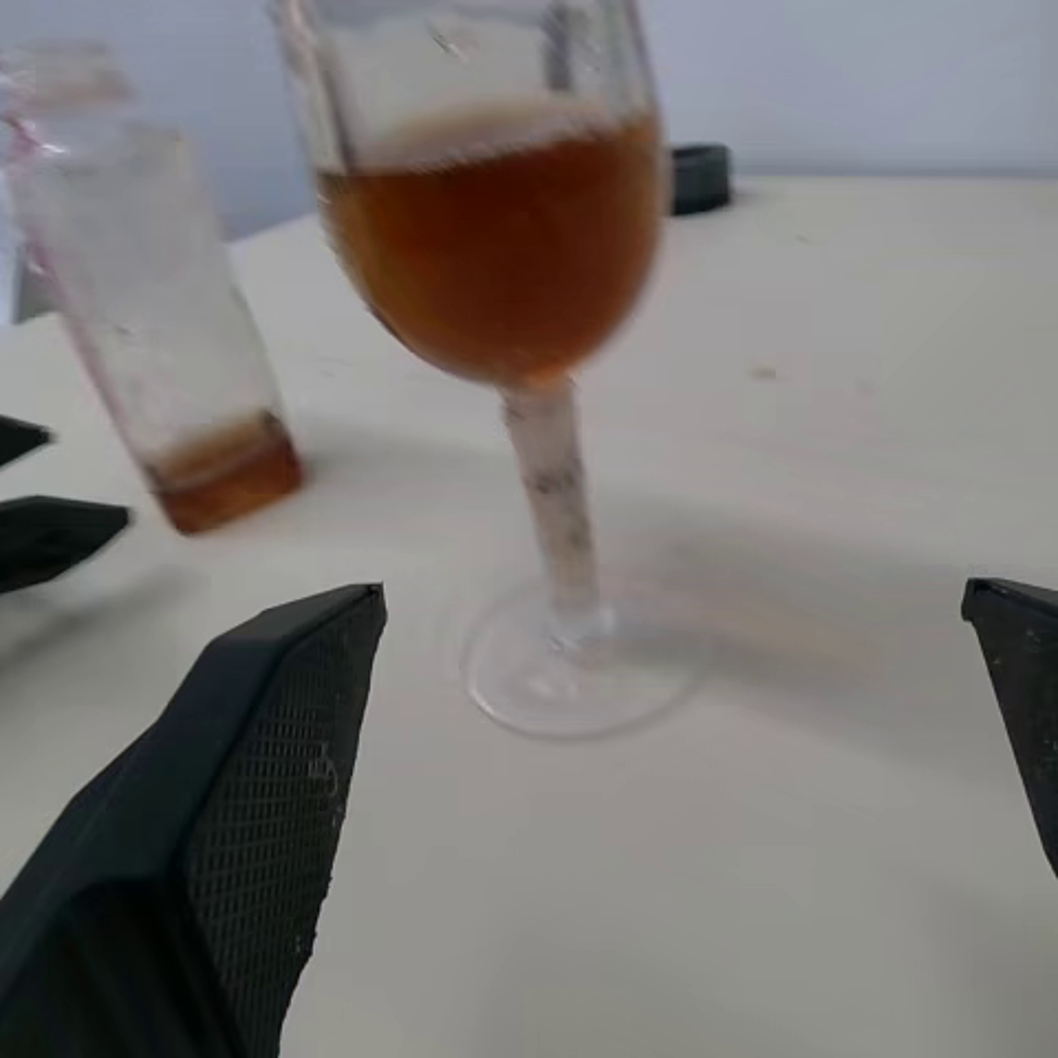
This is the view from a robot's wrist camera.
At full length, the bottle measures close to 16.1 cm.
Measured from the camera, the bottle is 27.7 cm away.
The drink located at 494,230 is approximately 6.0 cm in width.
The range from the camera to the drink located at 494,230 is 15.0 cm.
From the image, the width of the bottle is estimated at 5.9 cm.
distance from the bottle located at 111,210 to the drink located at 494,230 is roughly 19.5 cm
